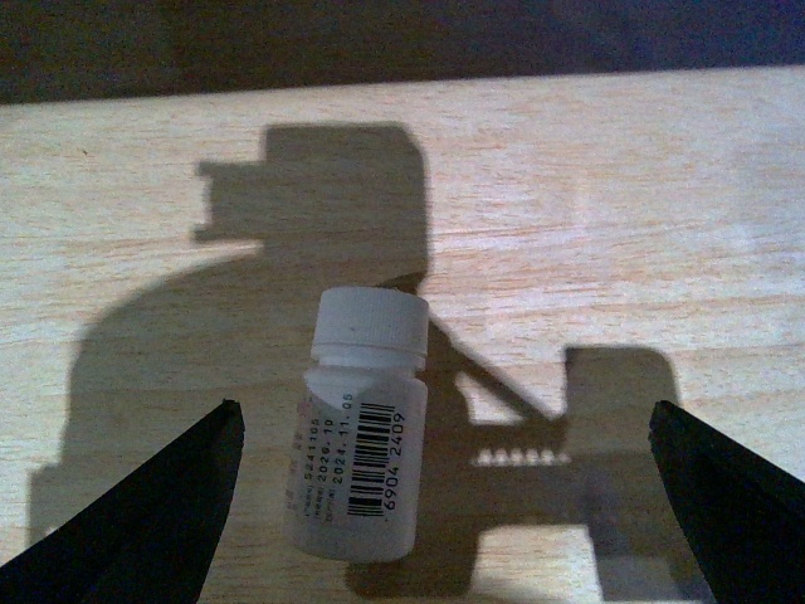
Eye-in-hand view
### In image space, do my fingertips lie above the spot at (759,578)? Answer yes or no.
yes

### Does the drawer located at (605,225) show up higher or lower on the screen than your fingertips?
higher

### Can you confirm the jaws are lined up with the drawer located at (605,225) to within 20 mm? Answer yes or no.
no

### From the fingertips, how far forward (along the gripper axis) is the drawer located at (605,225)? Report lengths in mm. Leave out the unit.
53

